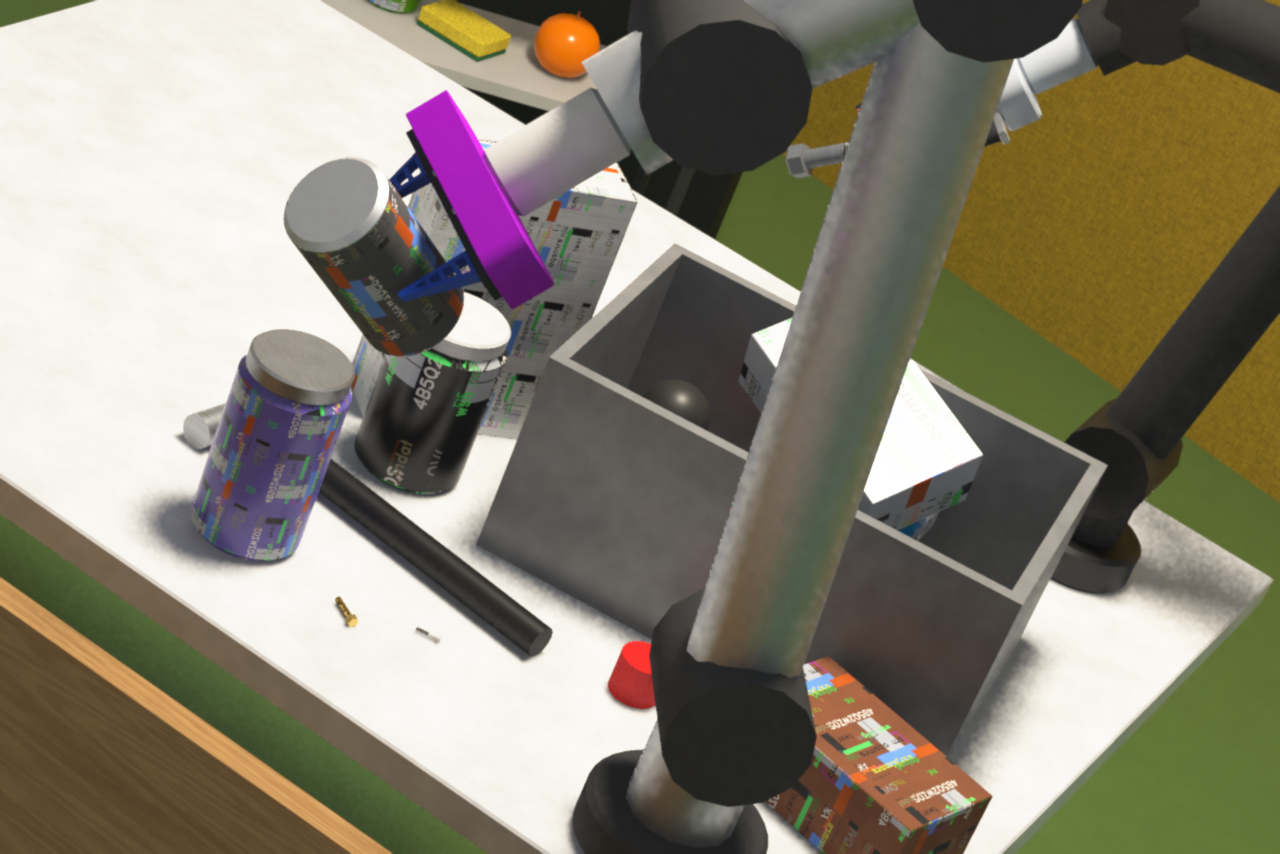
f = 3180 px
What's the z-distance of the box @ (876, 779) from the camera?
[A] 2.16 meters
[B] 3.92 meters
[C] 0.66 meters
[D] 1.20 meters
[A]
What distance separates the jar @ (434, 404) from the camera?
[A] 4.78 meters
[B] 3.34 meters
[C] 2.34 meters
[C]
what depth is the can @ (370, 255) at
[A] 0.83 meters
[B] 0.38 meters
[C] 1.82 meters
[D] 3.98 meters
[C]
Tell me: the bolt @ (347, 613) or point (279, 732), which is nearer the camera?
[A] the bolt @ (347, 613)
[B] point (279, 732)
[A]
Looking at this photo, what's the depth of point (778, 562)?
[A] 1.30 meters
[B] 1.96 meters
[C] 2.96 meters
[B]
